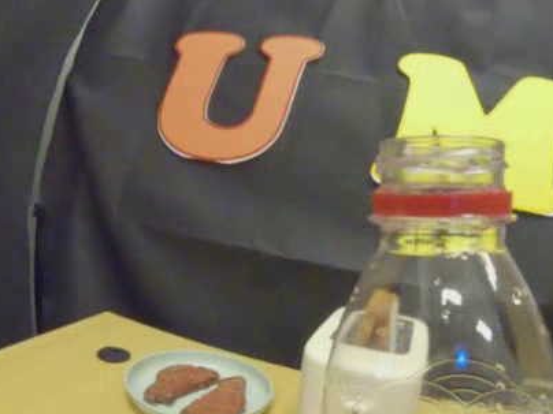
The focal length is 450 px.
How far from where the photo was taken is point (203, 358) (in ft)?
2.056

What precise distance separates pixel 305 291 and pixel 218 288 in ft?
0.556

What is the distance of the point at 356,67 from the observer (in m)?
0.806

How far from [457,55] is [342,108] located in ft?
0.812

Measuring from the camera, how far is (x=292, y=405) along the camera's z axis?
1.711 ft

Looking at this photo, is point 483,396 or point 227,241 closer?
point 483,396

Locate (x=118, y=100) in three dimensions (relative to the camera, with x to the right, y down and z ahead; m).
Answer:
(-0.379, -0.279, 0.964)

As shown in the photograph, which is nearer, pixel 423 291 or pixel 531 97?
pixel 423 291

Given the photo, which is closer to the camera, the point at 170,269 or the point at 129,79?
the point at 170,269

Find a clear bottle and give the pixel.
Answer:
(440, 360)

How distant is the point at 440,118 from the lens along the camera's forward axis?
2.448 ft

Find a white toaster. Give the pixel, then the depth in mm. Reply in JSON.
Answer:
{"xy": [360, 360], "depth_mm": 90}

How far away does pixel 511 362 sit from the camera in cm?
7.6

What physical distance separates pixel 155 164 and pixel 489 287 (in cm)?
88.2

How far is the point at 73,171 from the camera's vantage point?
0.989 meters

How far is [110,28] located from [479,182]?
118.5 cm

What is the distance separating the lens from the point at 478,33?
757 mm

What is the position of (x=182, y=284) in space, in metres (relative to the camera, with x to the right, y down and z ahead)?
(-0.187, 0.161, 0.847)

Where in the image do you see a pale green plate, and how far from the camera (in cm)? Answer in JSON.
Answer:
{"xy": [199, 391], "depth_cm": 55.0}

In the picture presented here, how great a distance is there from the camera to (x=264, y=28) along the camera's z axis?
0.883 meters
